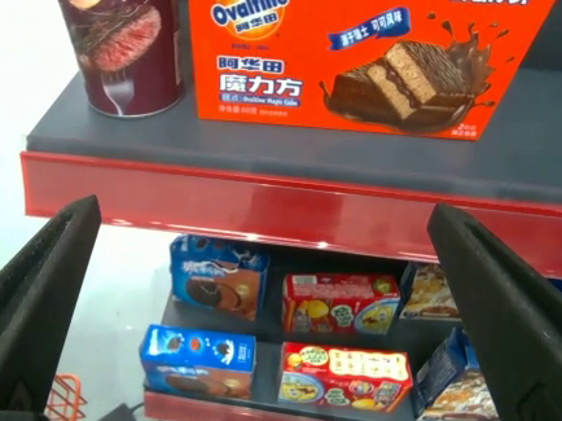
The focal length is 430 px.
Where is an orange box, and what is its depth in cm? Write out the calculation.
Pixel: (399, 66)
Endpoints: (196, 69), (516, 69)
Apparent size = 516 − 196 = 320 px
Physical size ≈ 16.8 cm
Depth = focal length × physical size / apparent size = 430 × 16.8 / 320 = 22.6 cm
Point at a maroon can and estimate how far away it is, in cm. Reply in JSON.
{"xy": [122, 30], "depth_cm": 23.3}
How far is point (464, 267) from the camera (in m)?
0.109
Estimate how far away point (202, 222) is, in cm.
25.4
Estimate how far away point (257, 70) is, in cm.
23.9
